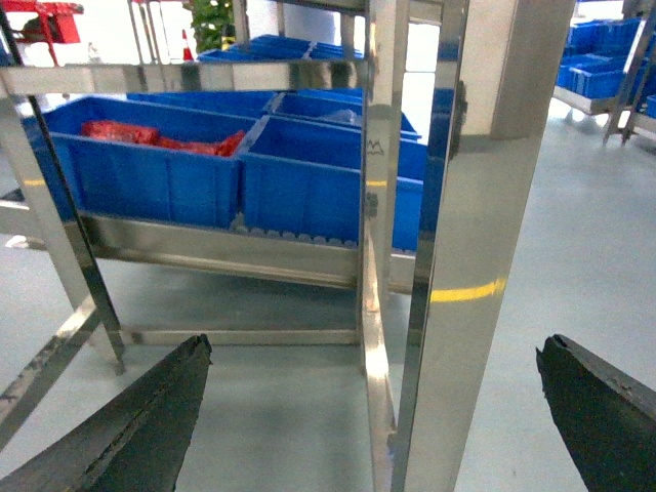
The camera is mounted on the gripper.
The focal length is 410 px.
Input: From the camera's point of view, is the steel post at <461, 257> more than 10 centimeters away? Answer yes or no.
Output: yes
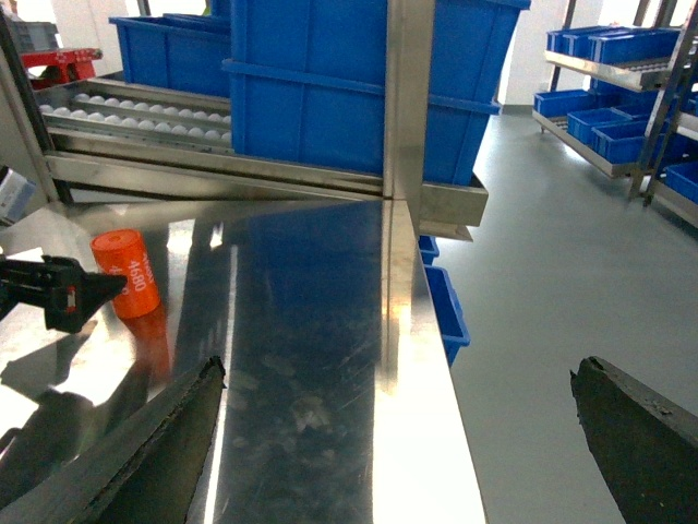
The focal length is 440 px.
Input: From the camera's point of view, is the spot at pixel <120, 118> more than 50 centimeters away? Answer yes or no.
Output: yes
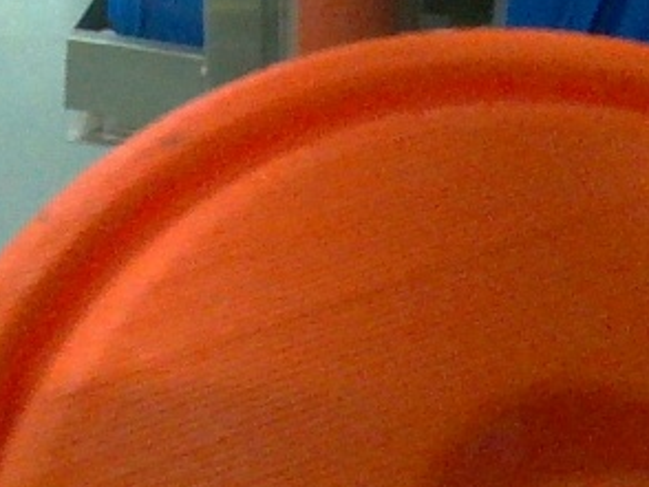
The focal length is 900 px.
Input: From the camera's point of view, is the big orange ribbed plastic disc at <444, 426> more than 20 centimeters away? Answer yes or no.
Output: no
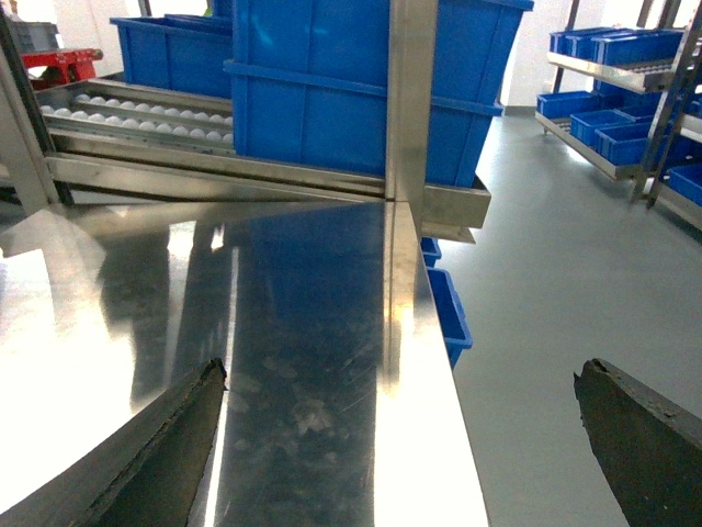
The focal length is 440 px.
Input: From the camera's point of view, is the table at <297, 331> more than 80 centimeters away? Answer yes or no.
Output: no
